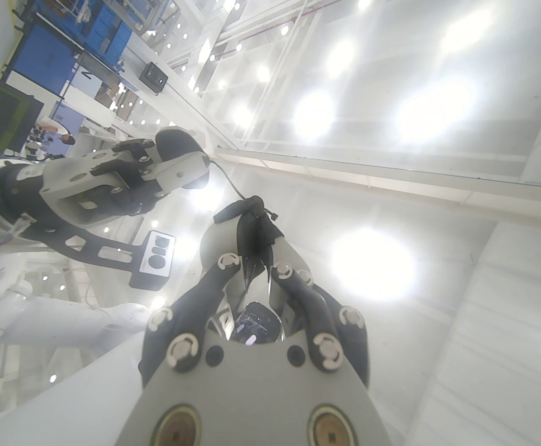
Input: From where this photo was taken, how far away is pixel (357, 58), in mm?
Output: 3251
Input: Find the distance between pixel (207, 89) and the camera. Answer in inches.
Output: 211.2
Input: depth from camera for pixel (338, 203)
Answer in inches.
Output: 111.7
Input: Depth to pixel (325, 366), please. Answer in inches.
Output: 2.4
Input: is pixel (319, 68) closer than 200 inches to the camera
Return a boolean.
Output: True
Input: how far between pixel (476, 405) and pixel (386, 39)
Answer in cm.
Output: 465.4
